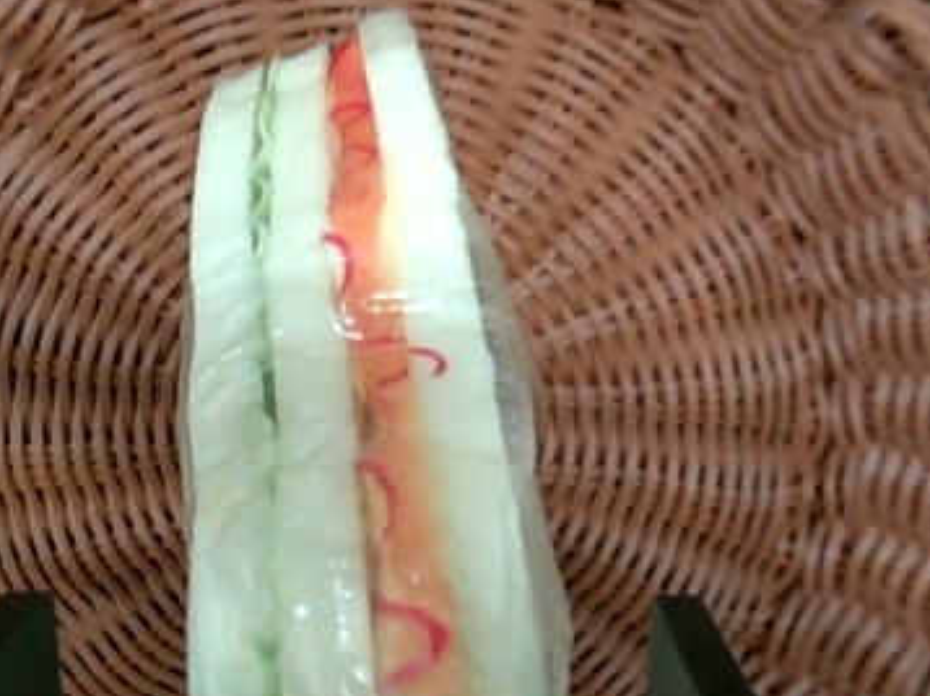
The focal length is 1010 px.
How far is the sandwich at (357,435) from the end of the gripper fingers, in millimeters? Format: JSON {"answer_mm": 38}
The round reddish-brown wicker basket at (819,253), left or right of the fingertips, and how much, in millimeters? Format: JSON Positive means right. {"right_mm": 101}
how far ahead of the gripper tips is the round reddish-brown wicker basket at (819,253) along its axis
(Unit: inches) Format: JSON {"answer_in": 3.0}
